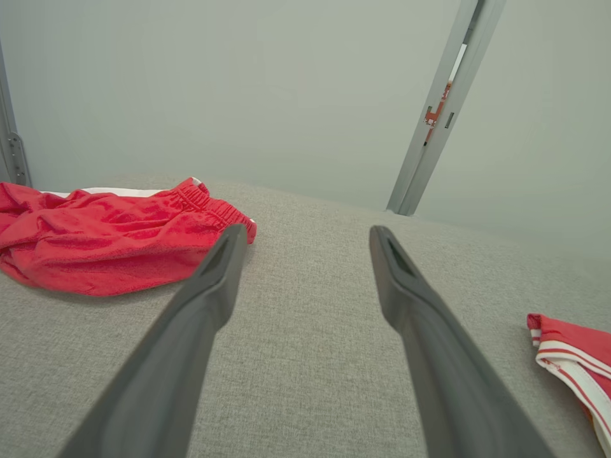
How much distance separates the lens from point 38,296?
0.229 m

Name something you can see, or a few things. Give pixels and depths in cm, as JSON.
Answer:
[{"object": "shorts", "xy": [93, 236], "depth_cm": 22.8}]

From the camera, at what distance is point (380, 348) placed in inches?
9.69

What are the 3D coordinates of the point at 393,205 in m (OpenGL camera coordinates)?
(0.222, 0.062, -0.794)

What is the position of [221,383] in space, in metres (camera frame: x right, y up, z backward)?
(-0.054, -0.100, -0.201)

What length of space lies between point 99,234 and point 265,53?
21.43 inches

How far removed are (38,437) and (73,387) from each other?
29 mm

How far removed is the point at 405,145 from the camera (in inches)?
28.18

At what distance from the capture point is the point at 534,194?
755 mm

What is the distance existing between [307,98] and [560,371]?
0.622 meters

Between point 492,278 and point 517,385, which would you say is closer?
point 517,385

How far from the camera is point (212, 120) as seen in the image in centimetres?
71.0

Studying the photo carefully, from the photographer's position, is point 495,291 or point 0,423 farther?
point 495,291

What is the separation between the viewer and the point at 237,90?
26.53 inches

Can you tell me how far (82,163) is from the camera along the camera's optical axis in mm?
781

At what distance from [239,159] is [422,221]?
1.539 ft

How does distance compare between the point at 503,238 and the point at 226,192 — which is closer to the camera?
the point at 226,192

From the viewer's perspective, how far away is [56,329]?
209 millimetres
